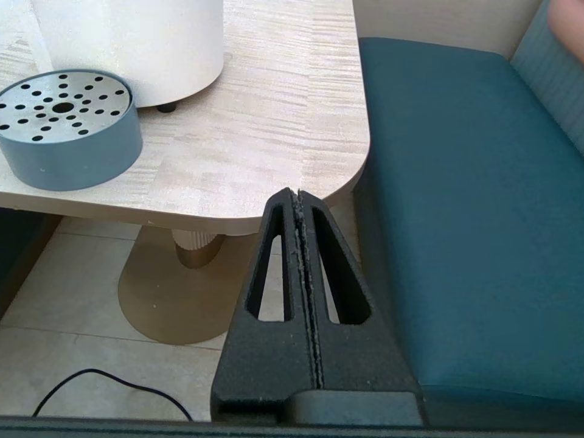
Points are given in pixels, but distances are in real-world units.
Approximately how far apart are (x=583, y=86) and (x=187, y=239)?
3.625 ft

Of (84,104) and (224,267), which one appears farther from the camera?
(224,267)

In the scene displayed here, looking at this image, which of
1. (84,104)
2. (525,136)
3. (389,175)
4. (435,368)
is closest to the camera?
(84,104)

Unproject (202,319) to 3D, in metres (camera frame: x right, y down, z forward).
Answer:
(-0.248, 0.274, 1.053)

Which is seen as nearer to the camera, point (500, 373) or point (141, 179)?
point (141, 179)

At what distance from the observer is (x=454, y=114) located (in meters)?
1.054

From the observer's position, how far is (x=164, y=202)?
0.322 meters

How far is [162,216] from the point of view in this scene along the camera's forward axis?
31.7cm

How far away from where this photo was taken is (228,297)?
1.107 metres

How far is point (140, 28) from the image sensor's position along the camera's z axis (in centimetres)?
34.2

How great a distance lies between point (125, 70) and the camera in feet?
1.197

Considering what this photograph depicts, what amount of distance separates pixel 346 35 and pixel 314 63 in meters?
0.109

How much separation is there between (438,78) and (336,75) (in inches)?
31.82

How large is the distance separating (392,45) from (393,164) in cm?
62.7

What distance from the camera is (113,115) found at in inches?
12.67

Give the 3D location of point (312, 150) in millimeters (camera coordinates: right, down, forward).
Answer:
(19, -68, 391)

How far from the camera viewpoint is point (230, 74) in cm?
48.2

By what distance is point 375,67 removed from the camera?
1.198 m

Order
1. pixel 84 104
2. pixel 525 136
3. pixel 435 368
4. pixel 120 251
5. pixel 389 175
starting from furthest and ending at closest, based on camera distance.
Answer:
pixel 120 251 → pixel 525 136 → pixel 389 175 → pixel 435 368 → pixel 84 104

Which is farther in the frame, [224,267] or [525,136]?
[224,267]

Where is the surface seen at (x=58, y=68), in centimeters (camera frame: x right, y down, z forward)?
(-23.2, -14.9, 36.6)

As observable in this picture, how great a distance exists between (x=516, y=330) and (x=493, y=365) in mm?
82

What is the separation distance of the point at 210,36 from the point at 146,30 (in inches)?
2.88
